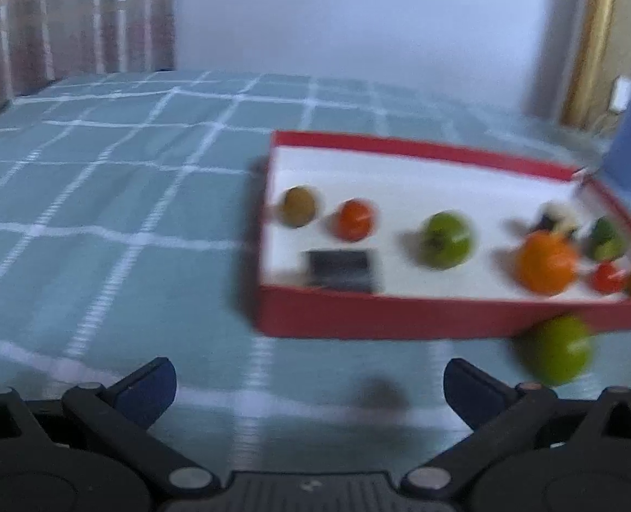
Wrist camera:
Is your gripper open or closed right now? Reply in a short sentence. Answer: My gripper is open.
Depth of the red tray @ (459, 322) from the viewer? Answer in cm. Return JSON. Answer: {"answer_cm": 18.8}
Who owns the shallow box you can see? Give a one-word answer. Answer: Unknown.
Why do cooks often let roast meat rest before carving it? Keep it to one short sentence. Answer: Resting helps the meat hold on to its juices when it is cut.
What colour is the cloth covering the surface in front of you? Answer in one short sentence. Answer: The cloth is blue-green with white lines.
